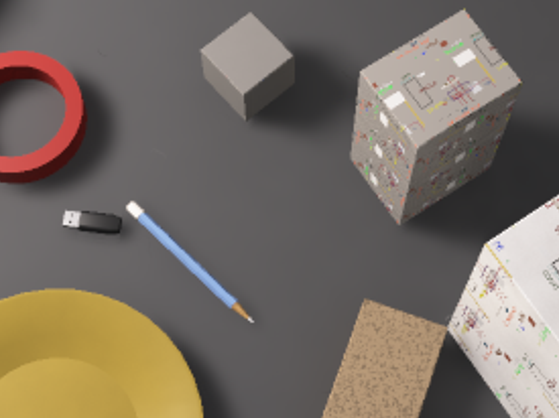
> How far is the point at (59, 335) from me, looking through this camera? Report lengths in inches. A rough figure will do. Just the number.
37
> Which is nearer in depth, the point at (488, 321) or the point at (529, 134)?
point at (488, 321)
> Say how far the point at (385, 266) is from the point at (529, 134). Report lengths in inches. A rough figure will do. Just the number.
6
